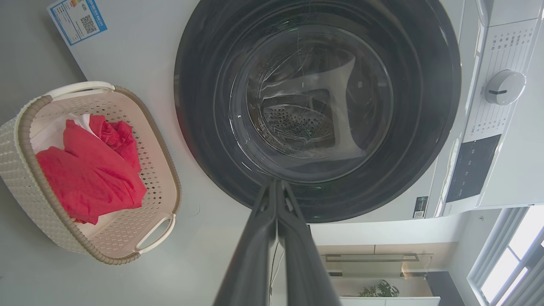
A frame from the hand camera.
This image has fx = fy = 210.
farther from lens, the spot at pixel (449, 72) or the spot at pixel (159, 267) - the spot at pixel (159, 267)
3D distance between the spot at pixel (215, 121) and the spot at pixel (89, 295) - 17.3 inches
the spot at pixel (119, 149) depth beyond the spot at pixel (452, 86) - 4.0 inches
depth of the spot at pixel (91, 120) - 14.3 inches
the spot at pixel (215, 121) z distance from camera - 15.0 inches
